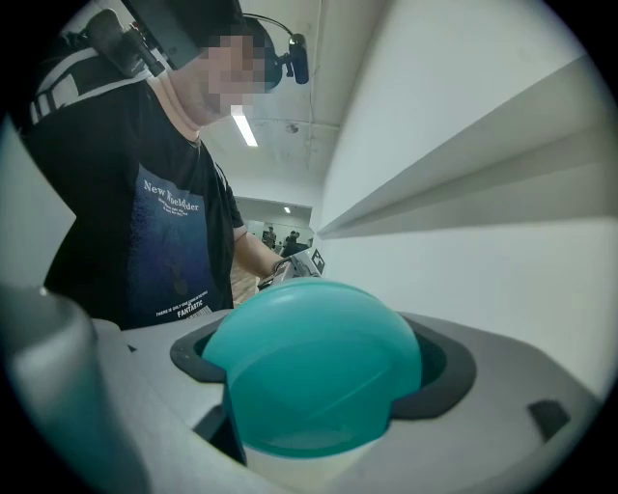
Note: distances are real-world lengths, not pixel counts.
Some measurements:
point (303,140) to point (371,138) dist	2.4 m
point (260,166) distance to camera	3.3 m
range to point (240,287)	3.2 m
relative depth point (303,140) wrt point (294,315)	2.4 m
point (233,179) vs point (371,138) farther	Point (233,179)
Euclidean point (240,287)–point (233,179)	2.7 m
point (317,110) depth from viewpoint	1.6 m
line length point (294,315) to point (260,166)	4.0 m
